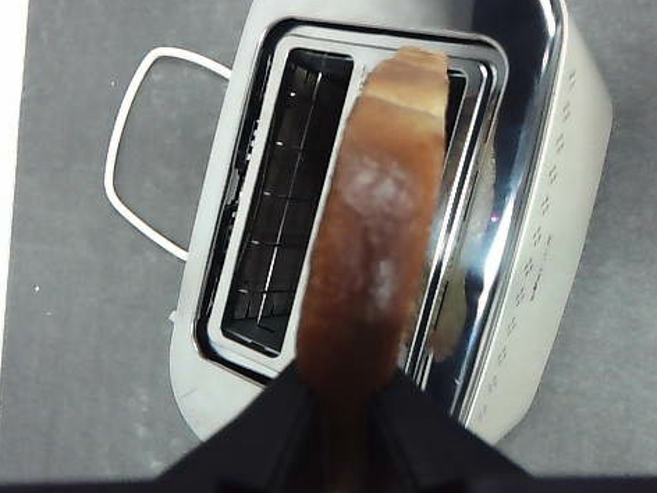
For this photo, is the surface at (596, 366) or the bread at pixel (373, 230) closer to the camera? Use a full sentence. Looking at the surface at (596, 366) and the bread at pixel (373, 230), what sits nearer the lens is the bread at pixel (373, 230).
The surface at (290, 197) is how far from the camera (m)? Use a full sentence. From where the picture was taken, the surface at (290, 197) is about 0.330 metres away.
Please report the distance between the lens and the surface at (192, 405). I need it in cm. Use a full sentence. The depth of the surface at (192, 405) is 31.3 centimetres.
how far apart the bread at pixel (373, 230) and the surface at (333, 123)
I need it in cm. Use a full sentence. Measured in 3D, the distance from the bread at pixel (373, 230) to the surface at (333, 123) is 25.5 centimetres.
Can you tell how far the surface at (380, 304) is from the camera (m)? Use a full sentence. Seen from the camera, the surface at (380, 304) lies at a depth of 0.095 metres.
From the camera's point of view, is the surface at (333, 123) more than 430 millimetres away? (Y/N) N
